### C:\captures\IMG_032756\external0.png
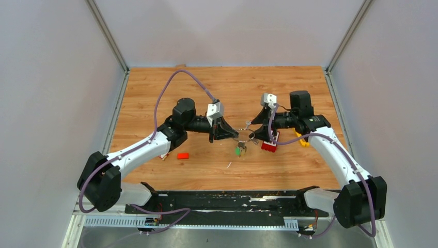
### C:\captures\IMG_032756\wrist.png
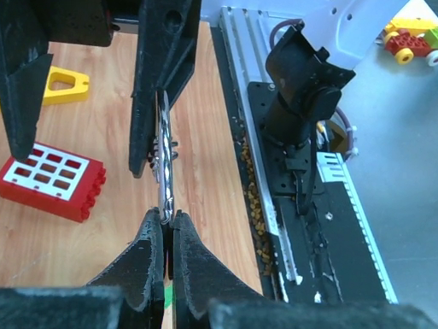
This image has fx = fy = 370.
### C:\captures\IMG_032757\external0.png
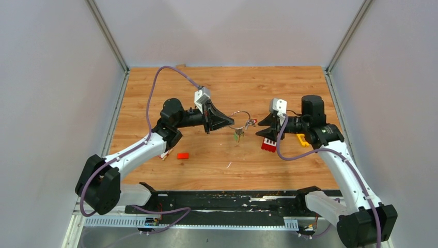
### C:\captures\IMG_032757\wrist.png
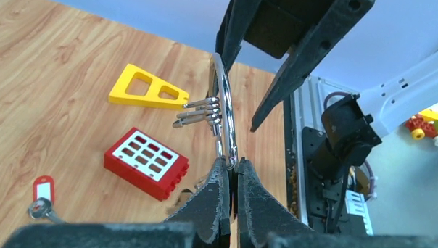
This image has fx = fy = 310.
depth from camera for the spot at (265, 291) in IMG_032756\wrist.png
About 40 centimeters
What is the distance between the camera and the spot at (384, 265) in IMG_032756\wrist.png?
About 44 centimeters
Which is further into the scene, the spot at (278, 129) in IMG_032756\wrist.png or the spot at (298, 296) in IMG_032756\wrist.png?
The spot at (278, 129) in IMG_032756\wrist.png
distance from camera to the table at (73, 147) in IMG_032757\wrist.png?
About 45 centimeters
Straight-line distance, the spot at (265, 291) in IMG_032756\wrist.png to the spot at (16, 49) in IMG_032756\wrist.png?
About 34 centimeters
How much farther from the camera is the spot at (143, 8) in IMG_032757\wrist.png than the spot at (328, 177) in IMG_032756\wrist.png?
22 centimeters
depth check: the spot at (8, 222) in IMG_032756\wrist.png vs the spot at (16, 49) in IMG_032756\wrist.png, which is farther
The spot at (8, 222) in IMG_032756\wrist.png
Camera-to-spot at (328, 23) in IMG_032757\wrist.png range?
About 21 centimeters
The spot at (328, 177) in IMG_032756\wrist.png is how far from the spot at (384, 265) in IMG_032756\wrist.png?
About 12 centimeters
